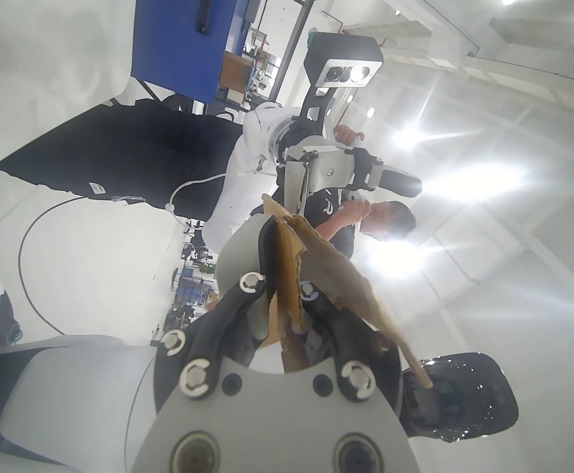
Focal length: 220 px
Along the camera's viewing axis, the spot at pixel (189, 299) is 228.1 inches out.
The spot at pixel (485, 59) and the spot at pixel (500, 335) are 206.0 inches apart.
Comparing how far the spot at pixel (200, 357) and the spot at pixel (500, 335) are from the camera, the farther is the spot at pixel (500, 335).
